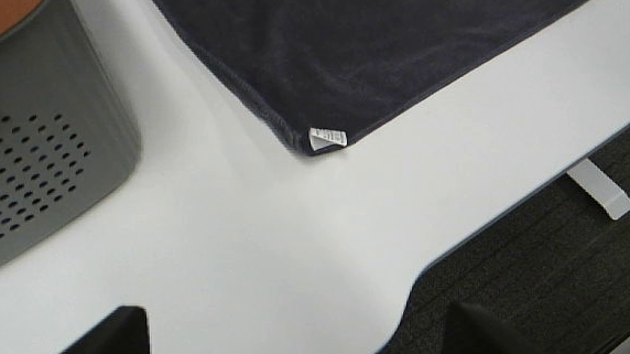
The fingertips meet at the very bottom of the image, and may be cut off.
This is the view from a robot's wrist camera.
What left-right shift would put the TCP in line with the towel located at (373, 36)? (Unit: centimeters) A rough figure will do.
Roughly 7 centimeters to the right for the towel located at (373, 36).
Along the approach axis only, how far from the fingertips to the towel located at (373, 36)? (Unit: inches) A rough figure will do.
About 14 inches, forward only.
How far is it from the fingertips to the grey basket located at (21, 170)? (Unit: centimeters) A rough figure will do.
My estimate: 25 centimeters.
